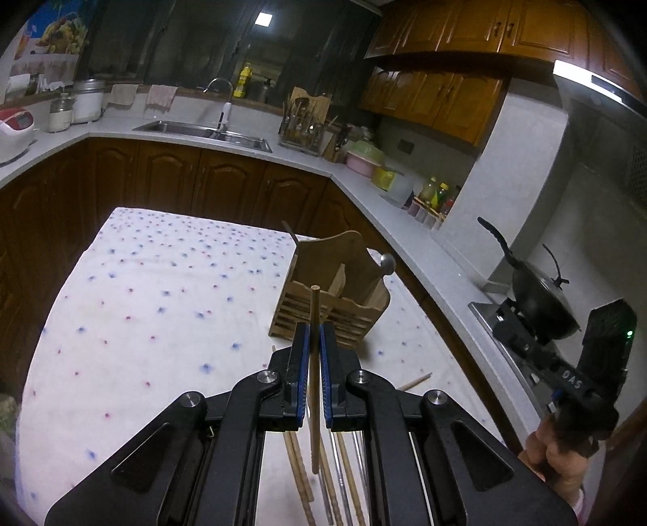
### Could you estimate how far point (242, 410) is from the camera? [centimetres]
about 6.5cm

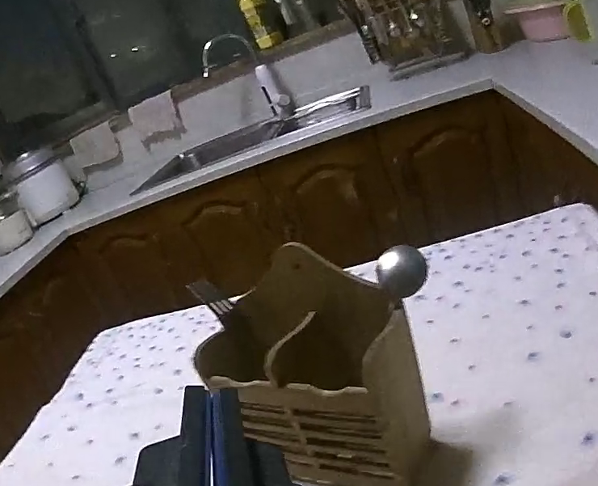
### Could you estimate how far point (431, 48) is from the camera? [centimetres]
about 152.3cm

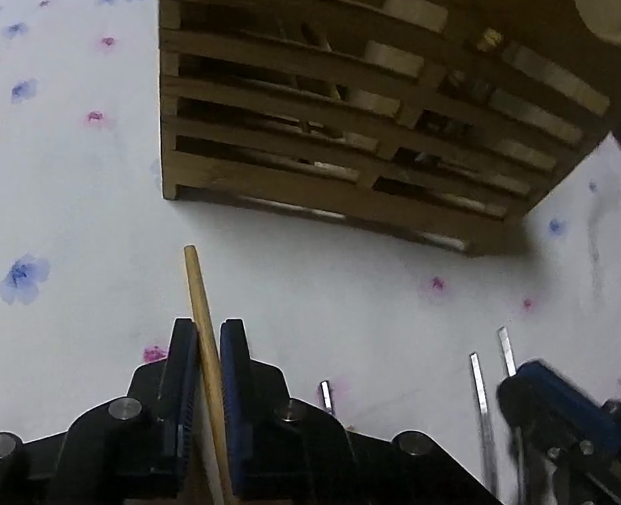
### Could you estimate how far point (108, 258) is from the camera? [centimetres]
about 12.5cm

